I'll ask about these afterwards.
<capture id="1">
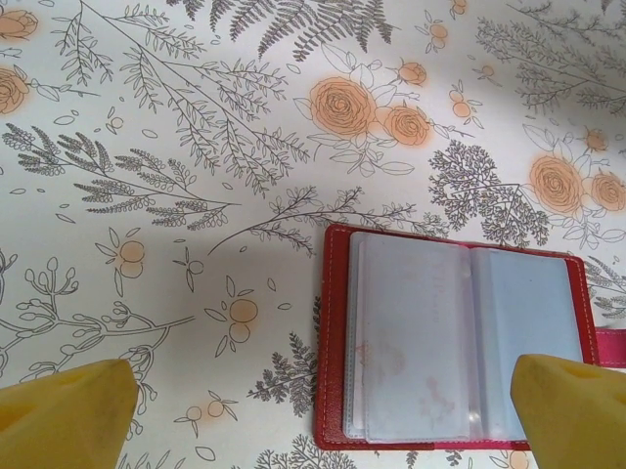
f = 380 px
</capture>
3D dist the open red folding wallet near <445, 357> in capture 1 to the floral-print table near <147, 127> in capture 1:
18.9 centimeters
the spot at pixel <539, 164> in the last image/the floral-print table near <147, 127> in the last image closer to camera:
the floral-print table near <147, 127> in the last image
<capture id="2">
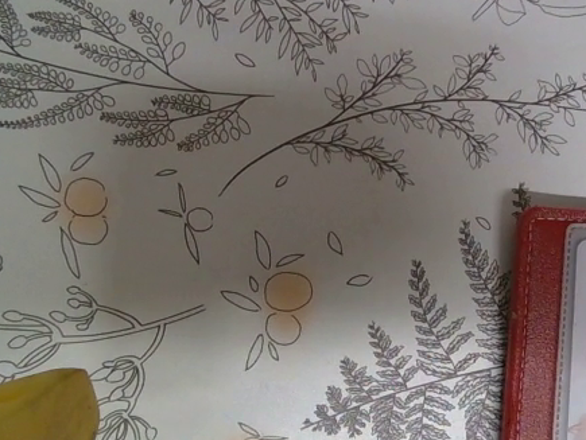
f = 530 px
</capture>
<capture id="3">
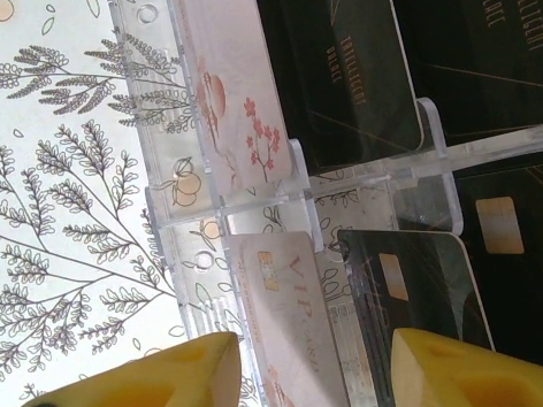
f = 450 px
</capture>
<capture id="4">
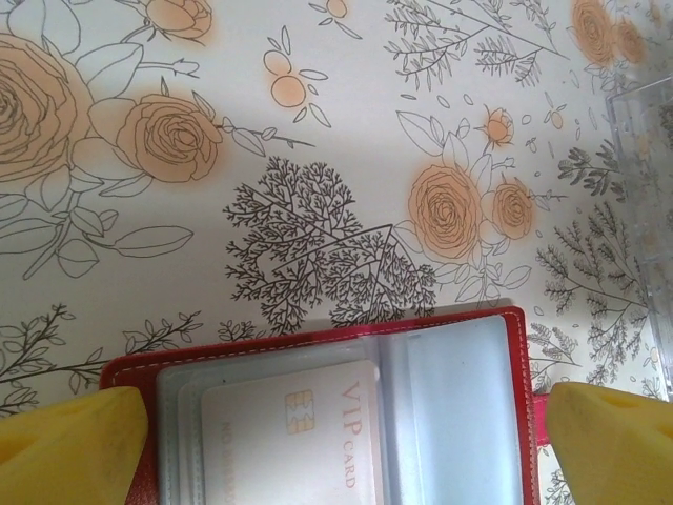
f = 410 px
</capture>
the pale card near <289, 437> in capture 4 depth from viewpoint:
11.6 centimeters
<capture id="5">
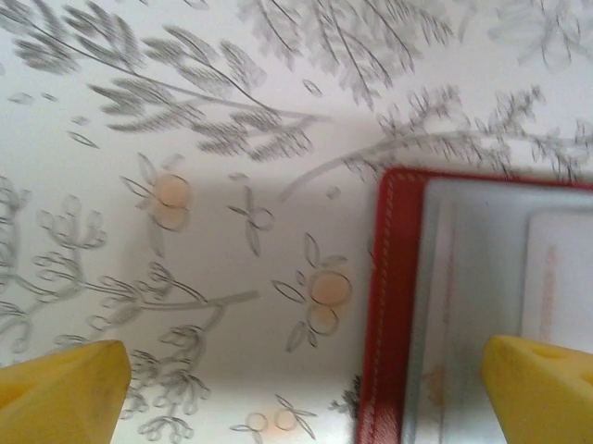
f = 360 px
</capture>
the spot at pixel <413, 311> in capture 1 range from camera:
18.8 centimeters
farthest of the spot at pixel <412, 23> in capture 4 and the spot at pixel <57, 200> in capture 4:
the spot at pixel <412, 23> in capture 4
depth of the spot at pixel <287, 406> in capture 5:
11.2 centimeters
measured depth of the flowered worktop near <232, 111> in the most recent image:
11.4 centimeters
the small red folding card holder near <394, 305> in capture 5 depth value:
11.2 centimeters
